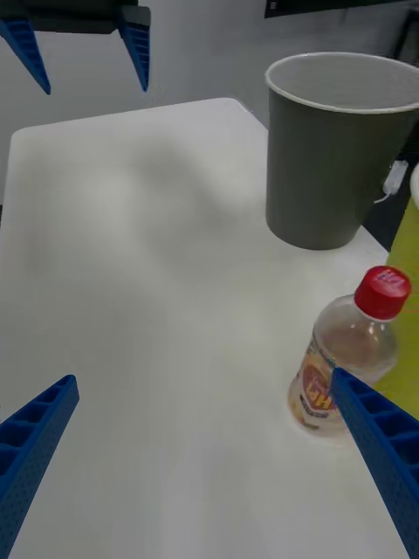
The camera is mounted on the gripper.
Range to the bottle at pixel (349, 359)?
Answer:
256 mm
As seen in the photo, which lies farther from the camera: the gray bin at pixel (336, 148) or pixel (127, 520)?
Answer:
The gray bin at pixel (336, 148)
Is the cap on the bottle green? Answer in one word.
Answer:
No
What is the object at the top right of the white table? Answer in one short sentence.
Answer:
It is a dark gray bin with an open top.
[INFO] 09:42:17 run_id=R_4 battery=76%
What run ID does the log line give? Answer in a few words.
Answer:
R_4
How far does the camera sit from pixel (99, 138)?
Answer:
822 mm
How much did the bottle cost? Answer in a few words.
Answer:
The photo can't tell.
